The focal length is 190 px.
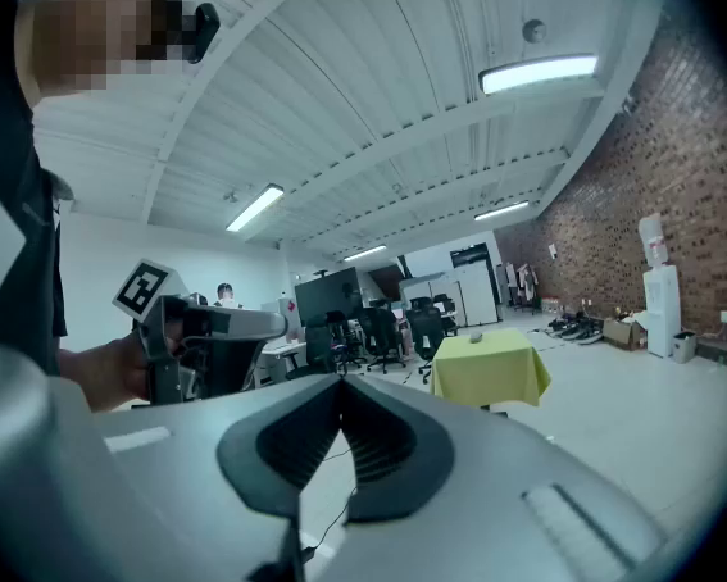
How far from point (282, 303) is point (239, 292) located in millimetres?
815

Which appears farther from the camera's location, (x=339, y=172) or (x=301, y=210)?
(x=301, y=210)

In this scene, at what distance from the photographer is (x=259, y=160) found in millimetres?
1704

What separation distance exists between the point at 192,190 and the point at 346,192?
220.1cm

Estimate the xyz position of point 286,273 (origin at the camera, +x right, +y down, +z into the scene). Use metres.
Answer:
(-1.601, -0.353, 3.805)

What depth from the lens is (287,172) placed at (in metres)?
2.03

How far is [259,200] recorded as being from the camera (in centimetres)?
180.9

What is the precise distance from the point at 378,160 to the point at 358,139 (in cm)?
33.2

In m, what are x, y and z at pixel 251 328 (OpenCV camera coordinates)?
(-0.109, 0.039, 0.170)

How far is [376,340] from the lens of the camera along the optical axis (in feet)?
10.42

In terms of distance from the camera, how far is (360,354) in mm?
4133

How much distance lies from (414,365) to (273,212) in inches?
133.72

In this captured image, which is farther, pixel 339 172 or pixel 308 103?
pixel 339 172

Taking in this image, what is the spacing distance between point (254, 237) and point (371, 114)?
3.10 m

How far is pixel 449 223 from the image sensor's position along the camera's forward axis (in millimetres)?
4373

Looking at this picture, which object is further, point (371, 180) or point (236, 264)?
point (236, 264)

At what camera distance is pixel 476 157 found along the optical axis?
2229 millimetres

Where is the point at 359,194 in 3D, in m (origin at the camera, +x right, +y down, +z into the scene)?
(-0.045, -1.552, 2.870)

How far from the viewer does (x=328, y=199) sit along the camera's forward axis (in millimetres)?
2848

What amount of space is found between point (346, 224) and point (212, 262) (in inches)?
103.44

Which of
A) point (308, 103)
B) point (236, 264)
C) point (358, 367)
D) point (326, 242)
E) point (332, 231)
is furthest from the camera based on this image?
point (326, 242)

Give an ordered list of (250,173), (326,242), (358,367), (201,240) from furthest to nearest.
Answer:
(326,242)
(358,367)
(201,240)
(250,173)

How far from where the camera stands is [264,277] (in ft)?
11.40
